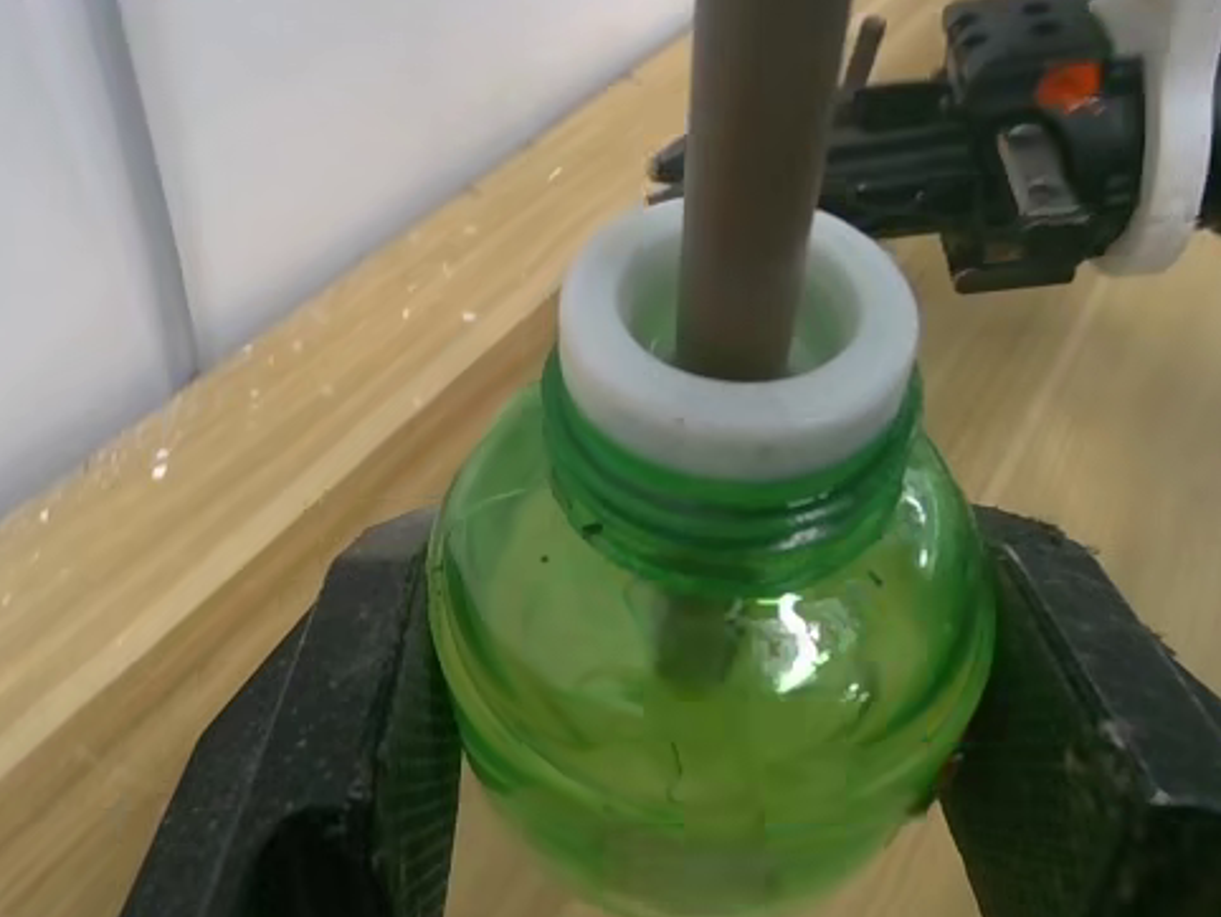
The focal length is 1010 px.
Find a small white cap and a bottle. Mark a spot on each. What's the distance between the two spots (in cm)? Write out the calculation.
Small white cap: pixel (801, 421), depth: about 5.7 cm
Bottle: pixel (713, 621), depth: about 6.5 cm
Difference in the image plane: about 1.3 cm
Depth difference = 6.5 - 5.7 = 0.8 cm
Distance = sqrt(difference in the image plane^2 + depth difference^2) = sqrt(1.3^2 + 0.8^2) = 1.5 cm
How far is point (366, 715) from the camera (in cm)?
6.3
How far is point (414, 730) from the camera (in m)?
0.07
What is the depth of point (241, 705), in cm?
6.6
